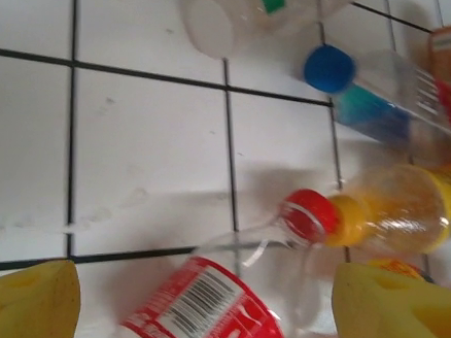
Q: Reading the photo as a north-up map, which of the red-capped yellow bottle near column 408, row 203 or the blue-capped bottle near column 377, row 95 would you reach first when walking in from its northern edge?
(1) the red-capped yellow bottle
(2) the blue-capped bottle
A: 2
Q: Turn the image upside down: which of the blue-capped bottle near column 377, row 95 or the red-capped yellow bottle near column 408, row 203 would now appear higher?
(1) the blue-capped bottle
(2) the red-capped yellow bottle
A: 2
